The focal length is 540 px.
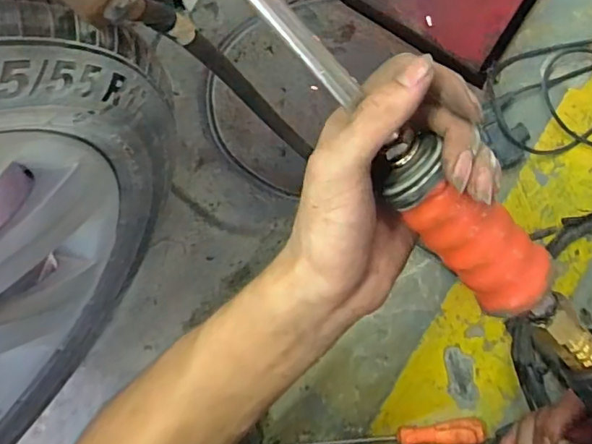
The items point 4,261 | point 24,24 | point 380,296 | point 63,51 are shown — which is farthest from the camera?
point 4,261

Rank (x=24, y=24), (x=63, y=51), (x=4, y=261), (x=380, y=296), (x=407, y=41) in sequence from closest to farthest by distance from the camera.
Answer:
(x=380, y=296), (x=24, y=24), (x=63, y=51), (x=4, y=261), (x=407, y=41)

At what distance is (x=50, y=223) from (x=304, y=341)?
0.31m

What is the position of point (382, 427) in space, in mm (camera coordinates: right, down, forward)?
(123, 270, 770)

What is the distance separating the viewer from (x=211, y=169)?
0.79 metres

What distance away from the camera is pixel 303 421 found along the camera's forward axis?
0.78m

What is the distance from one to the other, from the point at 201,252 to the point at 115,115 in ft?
1.15

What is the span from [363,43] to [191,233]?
1.196 ft

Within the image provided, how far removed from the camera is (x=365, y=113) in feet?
0.81

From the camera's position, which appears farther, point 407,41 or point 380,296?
point 407,41

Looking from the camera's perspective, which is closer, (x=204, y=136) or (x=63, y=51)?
(x=63, y=51)

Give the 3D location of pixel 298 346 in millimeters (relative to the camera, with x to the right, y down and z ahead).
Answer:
(4, 67, 319)

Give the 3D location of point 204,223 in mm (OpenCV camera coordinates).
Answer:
(-123, -3, 790)

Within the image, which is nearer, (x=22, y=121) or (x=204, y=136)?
(x=22, y=121)

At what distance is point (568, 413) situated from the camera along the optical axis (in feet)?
1.23

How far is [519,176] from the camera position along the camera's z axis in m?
0.72

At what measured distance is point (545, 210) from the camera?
73.1cm

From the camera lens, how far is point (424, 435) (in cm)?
73.9

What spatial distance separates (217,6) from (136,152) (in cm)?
34.1

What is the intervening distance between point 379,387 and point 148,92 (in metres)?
0.50

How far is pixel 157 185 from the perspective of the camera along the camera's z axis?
0.63 metres

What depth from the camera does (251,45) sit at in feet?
2.53

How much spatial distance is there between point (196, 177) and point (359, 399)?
378 millimetres
